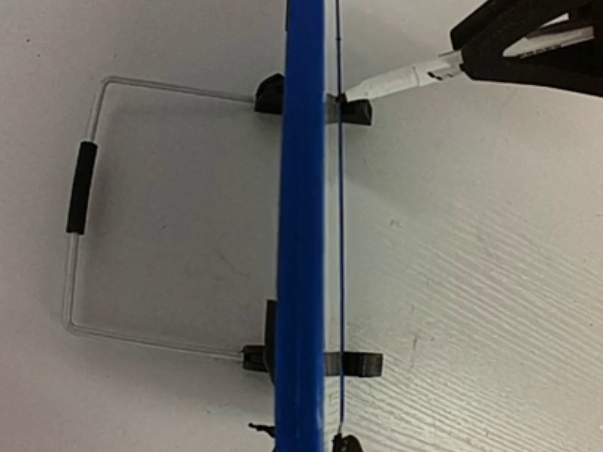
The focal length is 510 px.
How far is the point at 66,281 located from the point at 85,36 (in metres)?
0.17

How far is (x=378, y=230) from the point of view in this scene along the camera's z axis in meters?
0.30

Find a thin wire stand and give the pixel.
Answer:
(81, 188)

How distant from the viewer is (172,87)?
31.2 cm

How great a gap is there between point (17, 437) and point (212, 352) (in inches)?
4.86

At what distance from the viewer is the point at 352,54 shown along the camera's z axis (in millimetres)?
341

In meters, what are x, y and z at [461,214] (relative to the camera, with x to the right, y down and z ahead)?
(0.103, -0.007, 0.316)

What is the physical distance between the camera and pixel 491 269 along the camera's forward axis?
1.010ft

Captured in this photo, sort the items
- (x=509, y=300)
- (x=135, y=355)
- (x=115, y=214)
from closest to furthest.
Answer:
(x=135, y=355) < (x=115, y=214) < (x=509, y=300)

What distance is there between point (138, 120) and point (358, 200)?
0.15m

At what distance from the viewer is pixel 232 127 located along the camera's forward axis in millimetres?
310

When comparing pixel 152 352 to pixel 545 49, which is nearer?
pixel 545 49

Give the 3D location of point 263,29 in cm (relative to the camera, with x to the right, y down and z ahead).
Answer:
(-2.7, -13.7, 33.7)

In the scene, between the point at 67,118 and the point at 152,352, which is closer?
the point at 152,352

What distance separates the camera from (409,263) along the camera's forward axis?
0.30 metres

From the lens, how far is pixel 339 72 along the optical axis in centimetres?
33.5

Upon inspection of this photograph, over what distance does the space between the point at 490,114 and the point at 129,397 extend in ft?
0.99

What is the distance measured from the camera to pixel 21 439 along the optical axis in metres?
0.23
